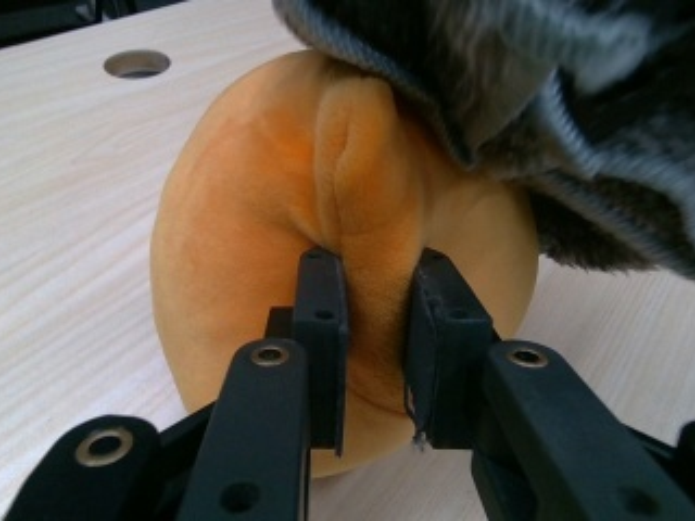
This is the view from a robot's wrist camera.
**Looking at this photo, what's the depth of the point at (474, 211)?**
approximately 0.11 metres

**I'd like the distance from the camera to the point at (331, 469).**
approximately 0.12 metres

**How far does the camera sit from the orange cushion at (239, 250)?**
approximately 0.11 metres

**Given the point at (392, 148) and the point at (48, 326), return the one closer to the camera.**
the point at (392, 148)

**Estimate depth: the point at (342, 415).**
approximately 0.08 metres

